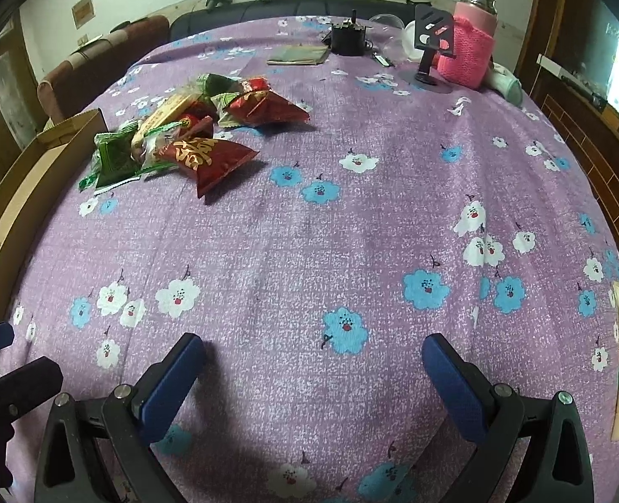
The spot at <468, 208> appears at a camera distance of 14.1cm.
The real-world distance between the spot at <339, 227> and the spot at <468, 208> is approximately 8.5cm.
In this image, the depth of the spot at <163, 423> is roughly 6.3cm.
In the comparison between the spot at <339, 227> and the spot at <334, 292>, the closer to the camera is the spot at <334, 292>.
